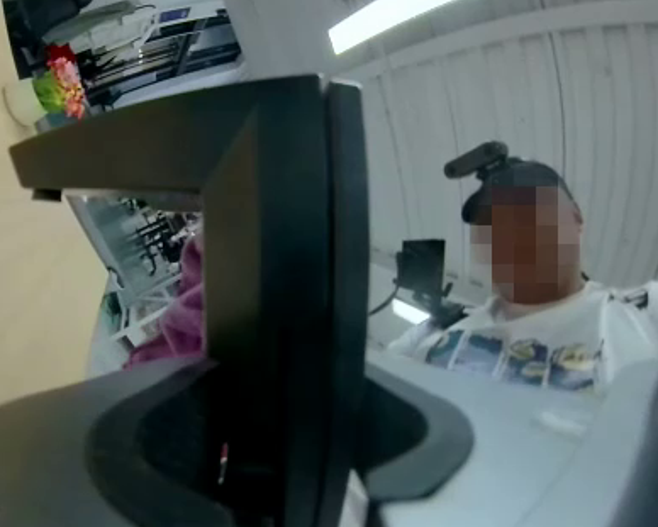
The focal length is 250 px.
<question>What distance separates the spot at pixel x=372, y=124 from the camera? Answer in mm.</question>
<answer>2059 mm.</answer>
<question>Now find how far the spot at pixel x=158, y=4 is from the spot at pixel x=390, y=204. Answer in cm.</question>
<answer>359.5 cm.</answer>
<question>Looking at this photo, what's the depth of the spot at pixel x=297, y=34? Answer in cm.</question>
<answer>191.7 cm.</answer>
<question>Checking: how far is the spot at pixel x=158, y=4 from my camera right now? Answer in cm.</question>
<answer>164.8 cm.</answer>
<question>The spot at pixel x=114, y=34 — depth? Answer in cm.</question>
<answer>146.1 cm.</answer>
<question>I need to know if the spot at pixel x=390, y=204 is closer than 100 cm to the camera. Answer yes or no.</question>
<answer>No.</answer>
